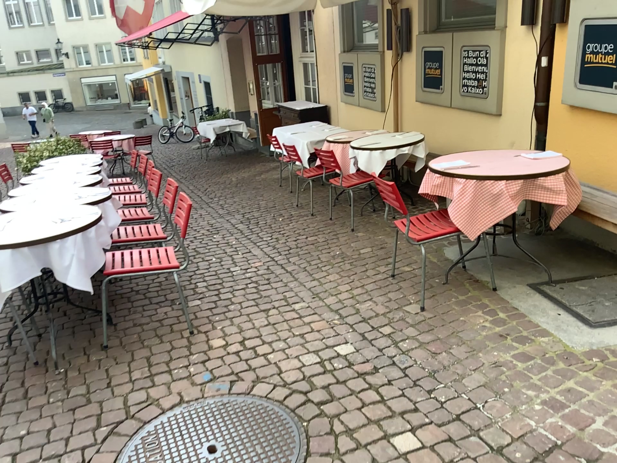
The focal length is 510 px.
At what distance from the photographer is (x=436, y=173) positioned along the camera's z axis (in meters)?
3.09

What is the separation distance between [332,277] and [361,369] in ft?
4.08

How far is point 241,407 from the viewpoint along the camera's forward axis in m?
2.25

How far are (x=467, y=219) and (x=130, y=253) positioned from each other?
2037mm

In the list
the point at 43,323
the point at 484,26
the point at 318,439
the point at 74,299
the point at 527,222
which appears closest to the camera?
the point at 318,439

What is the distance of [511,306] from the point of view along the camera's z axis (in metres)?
2.87

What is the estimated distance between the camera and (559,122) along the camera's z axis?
3805mm

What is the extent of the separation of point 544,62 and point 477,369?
8.59ft

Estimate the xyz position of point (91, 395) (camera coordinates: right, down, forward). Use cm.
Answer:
(-100, 78, 244)

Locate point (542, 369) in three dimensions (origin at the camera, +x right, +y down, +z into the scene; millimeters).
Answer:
(1066, 611, 2289)

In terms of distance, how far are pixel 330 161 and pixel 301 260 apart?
3.72 feet

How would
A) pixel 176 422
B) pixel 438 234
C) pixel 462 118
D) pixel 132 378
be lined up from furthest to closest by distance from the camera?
pixel 462 118, pixel 438 234, pixel 132 378, pixel 176 422

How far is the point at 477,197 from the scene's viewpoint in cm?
288

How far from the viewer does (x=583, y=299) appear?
288cm

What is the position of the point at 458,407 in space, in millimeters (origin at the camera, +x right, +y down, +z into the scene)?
(637, 723, 2113)

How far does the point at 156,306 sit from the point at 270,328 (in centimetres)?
91

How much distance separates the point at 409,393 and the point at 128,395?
130 cm

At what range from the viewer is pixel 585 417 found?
1.97 m

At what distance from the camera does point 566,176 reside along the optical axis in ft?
9.32

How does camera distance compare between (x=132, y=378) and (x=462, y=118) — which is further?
(x=462, y=118)

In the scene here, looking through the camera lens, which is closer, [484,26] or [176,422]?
[176,422]

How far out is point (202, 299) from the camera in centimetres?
348

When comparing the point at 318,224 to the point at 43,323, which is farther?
the point at 318,224
